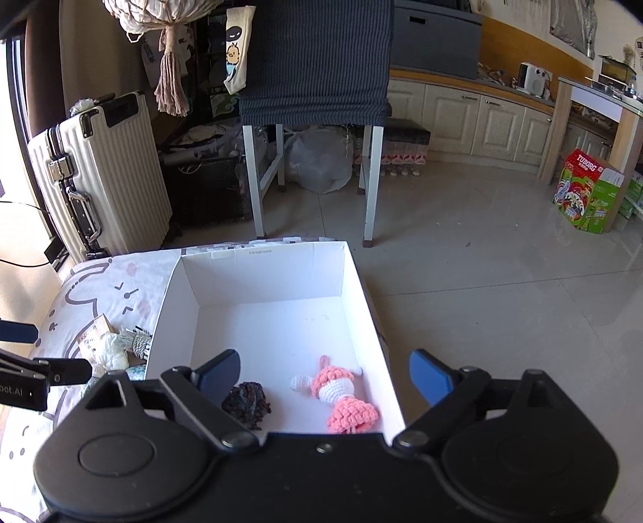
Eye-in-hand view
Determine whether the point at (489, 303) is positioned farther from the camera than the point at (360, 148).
No
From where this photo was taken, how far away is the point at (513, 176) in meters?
1.499 m
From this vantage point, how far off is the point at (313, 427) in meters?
0.355 m
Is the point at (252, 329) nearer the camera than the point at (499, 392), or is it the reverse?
The point at (499, 392)
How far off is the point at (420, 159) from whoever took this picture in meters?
1.289 m
